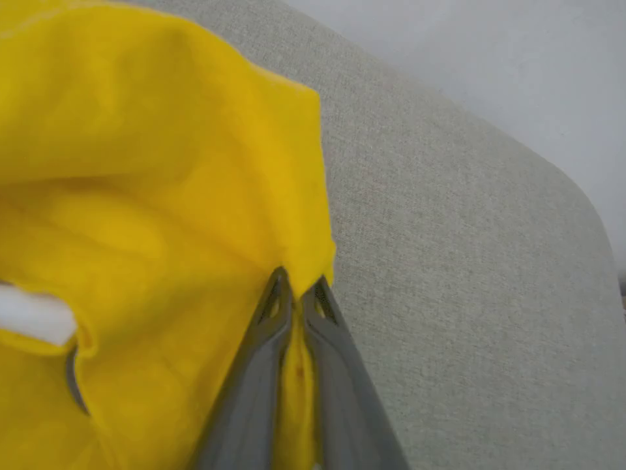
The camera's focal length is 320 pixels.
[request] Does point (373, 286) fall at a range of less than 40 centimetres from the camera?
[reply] yep
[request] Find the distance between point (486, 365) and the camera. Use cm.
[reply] 18.3 centimetres
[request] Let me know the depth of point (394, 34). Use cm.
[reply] 30.6 centimetres
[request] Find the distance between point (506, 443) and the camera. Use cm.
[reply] 17.3 centimetres
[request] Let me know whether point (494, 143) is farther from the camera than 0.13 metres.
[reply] yep
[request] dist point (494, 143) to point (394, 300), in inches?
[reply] 7.1 inches
